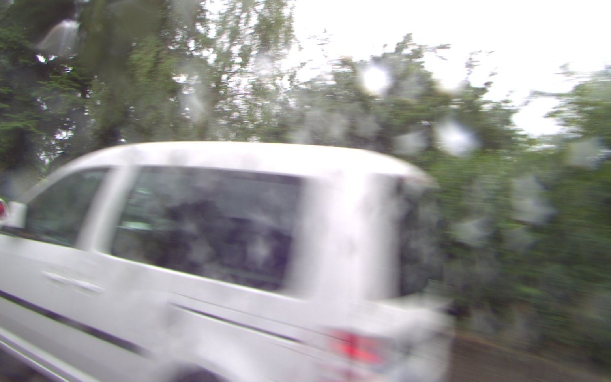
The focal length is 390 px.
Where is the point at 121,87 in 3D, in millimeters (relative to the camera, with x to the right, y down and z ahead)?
(-5704, -3065, 12123)

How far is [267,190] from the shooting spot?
1.95 metres

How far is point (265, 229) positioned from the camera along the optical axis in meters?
2.09

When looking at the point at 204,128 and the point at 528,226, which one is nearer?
the point at 528,226

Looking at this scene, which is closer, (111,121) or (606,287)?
(606,287)

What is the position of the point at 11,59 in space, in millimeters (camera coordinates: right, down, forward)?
(-9140, -3919, 12152)

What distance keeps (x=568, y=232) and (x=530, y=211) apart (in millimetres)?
567

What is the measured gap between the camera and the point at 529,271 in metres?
4.78

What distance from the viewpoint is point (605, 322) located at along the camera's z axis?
401cm

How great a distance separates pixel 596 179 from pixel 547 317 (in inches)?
64.5

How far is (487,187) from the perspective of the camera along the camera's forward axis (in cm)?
536

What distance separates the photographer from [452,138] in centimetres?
931

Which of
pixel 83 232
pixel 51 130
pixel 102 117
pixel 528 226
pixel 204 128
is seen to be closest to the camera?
pixel 83 232

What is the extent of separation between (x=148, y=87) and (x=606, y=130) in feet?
27.1

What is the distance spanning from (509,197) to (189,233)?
4.82 meters

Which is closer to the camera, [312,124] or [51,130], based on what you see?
[312,124]

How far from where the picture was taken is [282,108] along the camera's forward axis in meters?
6.61

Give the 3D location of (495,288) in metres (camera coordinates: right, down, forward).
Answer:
(2.47, 1.22, 5.04)

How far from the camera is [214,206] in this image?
202 cm

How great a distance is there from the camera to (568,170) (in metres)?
5.09

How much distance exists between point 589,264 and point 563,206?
877 millimetres

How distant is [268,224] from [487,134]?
7720 millimetres

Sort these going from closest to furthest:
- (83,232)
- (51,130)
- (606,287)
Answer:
(83,232) → (606,287) → (51,130)
